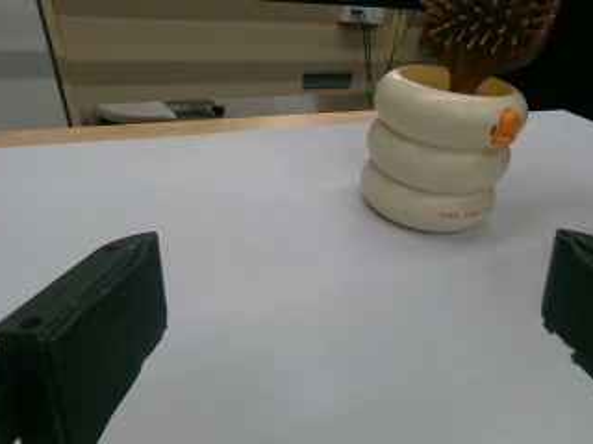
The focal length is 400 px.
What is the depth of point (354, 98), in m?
1.651
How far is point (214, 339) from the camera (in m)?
0.197
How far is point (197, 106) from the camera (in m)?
2.051
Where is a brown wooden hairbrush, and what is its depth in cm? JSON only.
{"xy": [484, 36], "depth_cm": 25.5}
